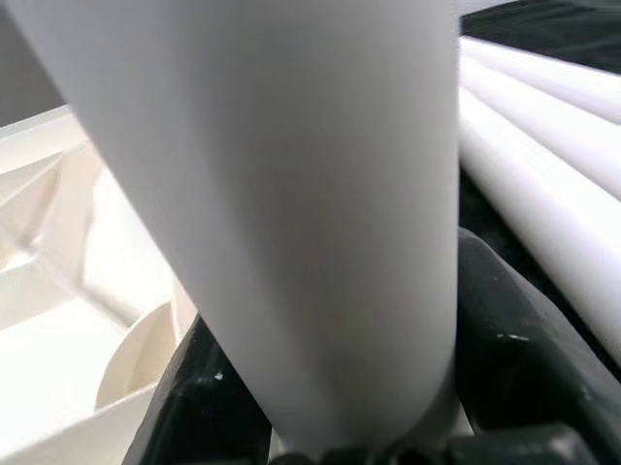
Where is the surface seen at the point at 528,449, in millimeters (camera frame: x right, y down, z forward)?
(28, 29, 51)

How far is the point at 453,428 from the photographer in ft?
0.230

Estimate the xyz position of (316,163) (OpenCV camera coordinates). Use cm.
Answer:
(0.1, -0.8, 4.6)

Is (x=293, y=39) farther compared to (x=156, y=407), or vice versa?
(x=156, y=407)

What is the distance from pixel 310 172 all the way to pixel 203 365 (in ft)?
0.120

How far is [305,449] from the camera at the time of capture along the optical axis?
0.066 metres

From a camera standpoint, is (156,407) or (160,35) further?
(156,407)

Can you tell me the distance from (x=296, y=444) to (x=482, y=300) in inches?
1.53

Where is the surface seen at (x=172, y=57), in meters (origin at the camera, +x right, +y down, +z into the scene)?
(-0.014, -0.017, 0.040)

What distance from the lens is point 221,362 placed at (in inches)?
2.40

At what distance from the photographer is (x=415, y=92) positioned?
0.048 m

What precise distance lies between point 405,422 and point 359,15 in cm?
5.7

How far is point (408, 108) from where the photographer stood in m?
0.048

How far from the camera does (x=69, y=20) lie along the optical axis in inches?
1.50

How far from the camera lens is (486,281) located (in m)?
0.064

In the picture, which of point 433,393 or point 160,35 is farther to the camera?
point 433,393

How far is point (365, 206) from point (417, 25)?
2.2cm

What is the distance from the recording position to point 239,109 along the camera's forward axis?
43mm

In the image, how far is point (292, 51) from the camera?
4.0 centimetres

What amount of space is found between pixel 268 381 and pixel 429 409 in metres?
0.026
